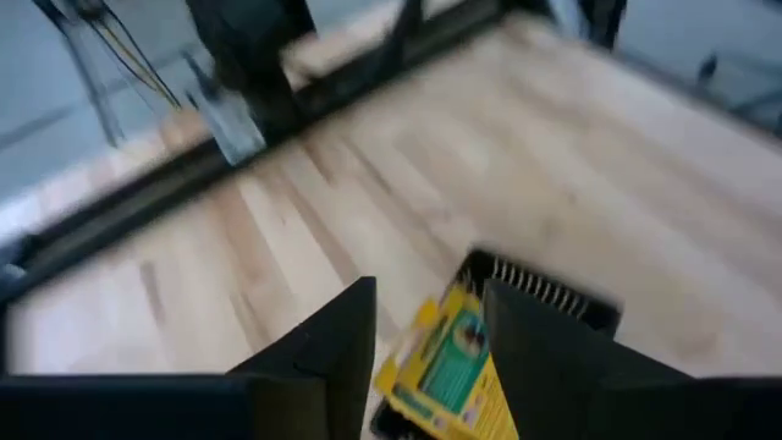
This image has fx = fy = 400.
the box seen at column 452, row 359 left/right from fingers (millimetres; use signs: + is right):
28
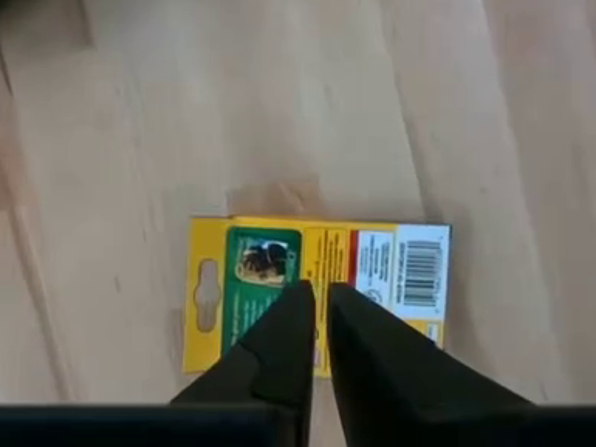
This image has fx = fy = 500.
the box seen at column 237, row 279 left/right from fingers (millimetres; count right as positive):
-27
